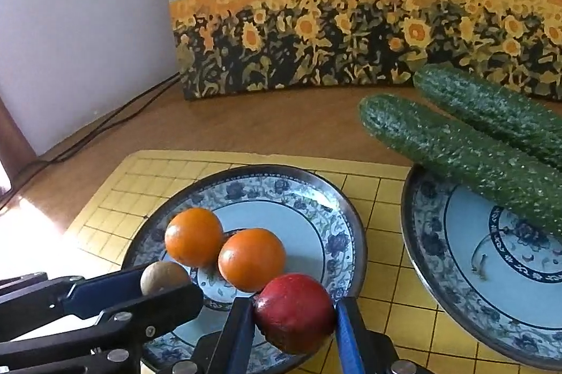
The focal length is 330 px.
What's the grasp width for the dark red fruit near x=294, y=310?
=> approximately 2.9 centimetres
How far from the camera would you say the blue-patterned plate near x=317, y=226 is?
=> approximately 19.2 centimetres
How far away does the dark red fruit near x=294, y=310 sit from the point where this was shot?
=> approximately 11.0 centimetres
